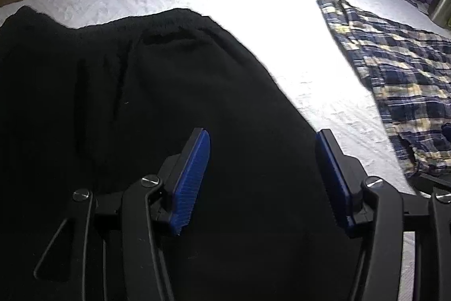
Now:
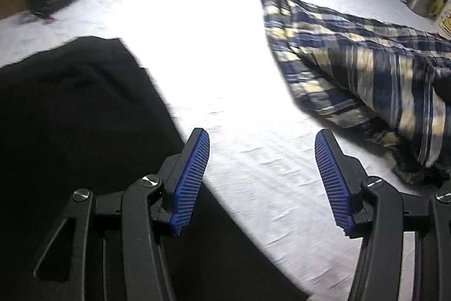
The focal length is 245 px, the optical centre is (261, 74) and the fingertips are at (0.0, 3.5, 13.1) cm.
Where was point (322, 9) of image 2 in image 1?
[366, 13]
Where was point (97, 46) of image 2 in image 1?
[192, 17]
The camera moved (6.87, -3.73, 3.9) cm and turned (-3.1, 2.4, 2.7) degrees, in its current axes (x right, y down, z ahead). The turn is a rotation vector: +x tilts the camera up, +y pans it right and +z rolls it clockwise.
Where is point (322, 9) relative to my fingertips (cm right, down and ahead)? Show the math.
In image 1: (366, 13)
Lens distortion: too large to triangulate
Estimated depth ≈ 33.5 cm
Right of the camera ≈ 8.7 cm
Down from the camera ≈ -9.3 cm
From the fingertips = (right, down, depth) − fingertips = (8.7, -9.3, 33.5) − (0.0, 3.5, 13.1) = (8.7, -12.8, 20.4) cm
Would the fingertips close on that exact spot? no
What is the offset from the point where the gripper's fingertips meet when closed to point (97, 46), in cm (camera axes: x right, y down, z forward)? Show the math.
In image 1: (192, 17)
Lens distortion: too large to triangulate
Estimated depth ≈ 17.0 cm
Right of the camera ≈ -13.8 cm
Down from the camera ≈ -2.3 cm
From the fingertips = (right, down, depth) − fingertips = (-13.8, -2.3, 17.0) − (0.0, 3.5, 13.1) = (-13.8, -5.8, 3.9) cm
Would the fingertips close on that exact spot? no
